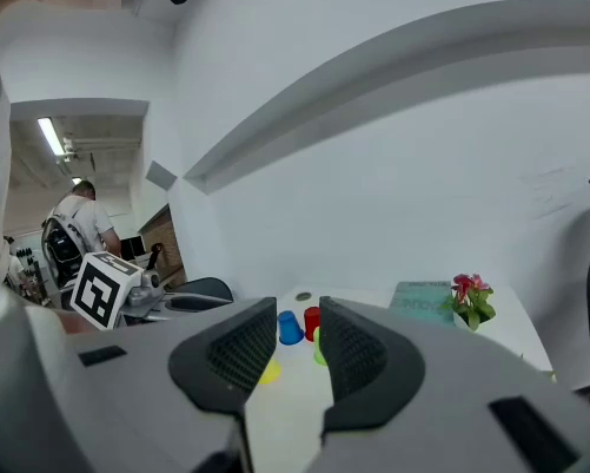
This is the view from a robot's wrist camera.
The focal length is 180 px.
Operator: In the actual world, the surface at (137, 243) is how far from the surface at (143, 111)?
Robot: About 357 cm.
Operator: Which sits closer to the camera, the surface at (250, 151) or the surface at (330, 349), in this frame?
Robot: The surface at (330, 349).
Operator: From the camera, how far is the surface at (137, 243)?
Robot: About 334 cm.
Operator: What's the depth to the surface at (201, 258)?
Robot: About 119 cm.
Operator: Estimate how far the surface at (157, 250) lies from the surface at (231, 217) in the physical scene.
Robot: About 265 cm.
Operator: Can you measure the surface at (201, 258) to the surface at (330, 349)?
Robot: About 129 cm.
Operator: Depth estimate for the surface at (157, 250), please.
Robot: About 272 cm.
